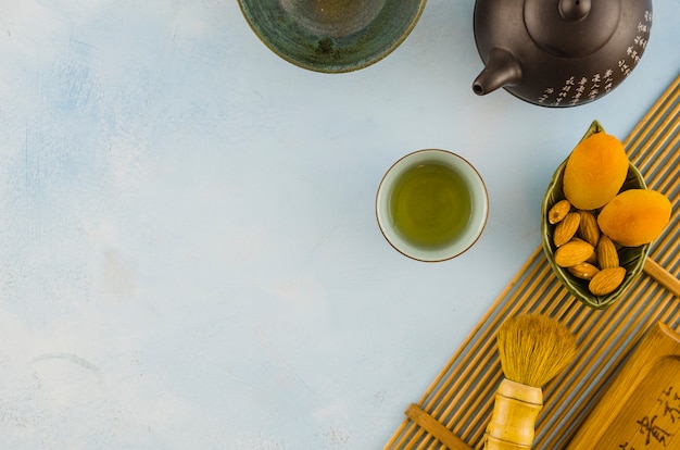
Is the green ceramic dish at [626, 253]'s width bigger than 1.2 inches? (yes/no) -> yes
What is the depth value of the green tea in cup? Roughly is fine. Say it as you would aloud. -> twenty-two inches
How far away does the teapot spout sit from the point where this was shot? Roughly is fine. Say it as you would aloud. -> twenty inches
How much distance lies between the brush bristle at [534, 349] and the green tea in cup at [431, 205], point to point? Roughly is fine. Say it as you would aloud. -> four inches
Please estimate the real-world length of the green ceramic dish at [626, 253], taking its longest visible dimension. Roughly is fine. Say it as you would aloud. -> four inches
